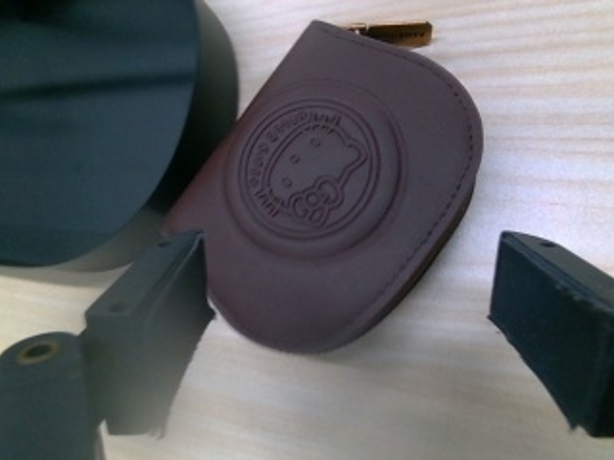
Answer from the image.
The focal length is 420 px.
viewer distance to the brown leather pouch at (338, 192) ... 0.13 m
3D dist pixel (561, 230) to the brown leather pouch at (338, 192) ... 0.07 m
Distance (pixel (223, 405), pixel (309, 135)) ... 0.11 m
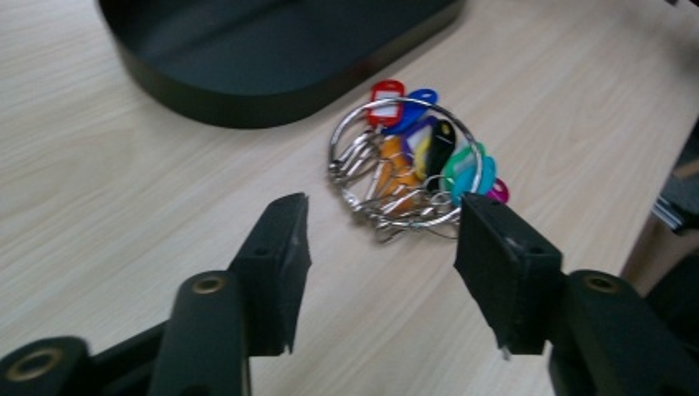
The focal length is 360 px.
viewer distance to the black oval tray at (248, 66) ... 0.23 m
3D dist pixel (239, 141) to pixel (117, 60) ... 0.09 m
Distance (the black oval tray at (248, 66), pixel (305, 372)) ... 0.18 m
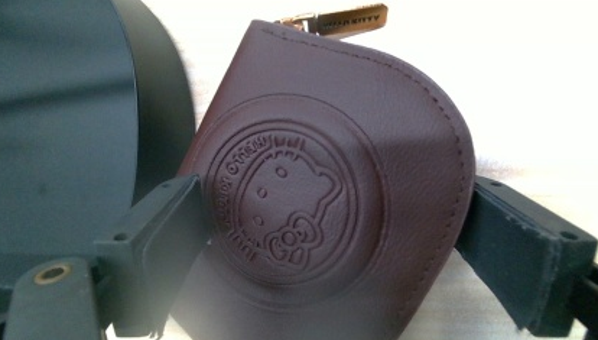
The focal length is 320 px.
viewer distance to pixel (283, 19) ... 0.12 m
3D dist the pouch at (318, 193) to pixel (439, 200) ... 0.03 m
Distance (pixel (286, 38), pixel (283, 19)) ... 0.03 m
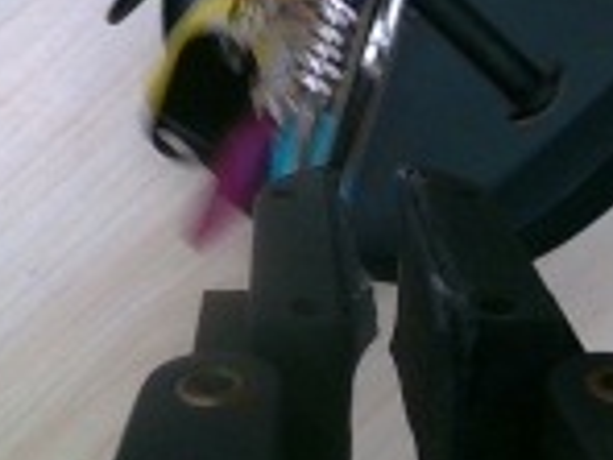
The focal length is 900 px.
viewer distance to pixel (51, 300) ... 0.29 m
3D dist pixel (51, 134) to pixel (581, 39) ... 0.17 m
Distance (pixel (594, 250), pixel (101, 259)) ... 0.16 m
